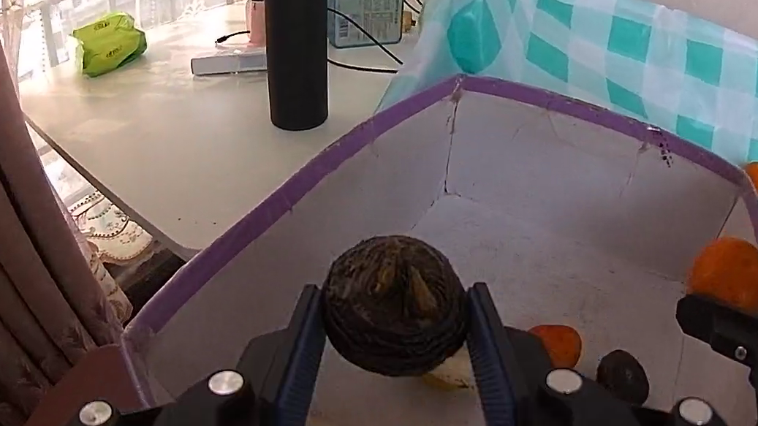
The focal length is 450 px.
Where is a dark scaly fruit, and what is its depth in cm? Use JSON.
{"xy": [395, 313], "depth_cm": 10.8}
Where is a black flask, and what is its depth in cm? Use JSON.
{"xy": [296, 28], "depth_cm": 41.8}
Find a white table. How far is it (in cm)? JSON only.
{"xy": [165, 138], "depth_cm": 45.6}
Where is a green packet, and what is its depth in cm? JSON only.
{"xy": [110, 43], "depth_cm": 62.4}
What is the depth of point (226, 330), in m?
0.208
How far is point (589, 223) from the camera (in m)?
0.353
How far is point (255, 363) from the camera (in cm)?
8.3
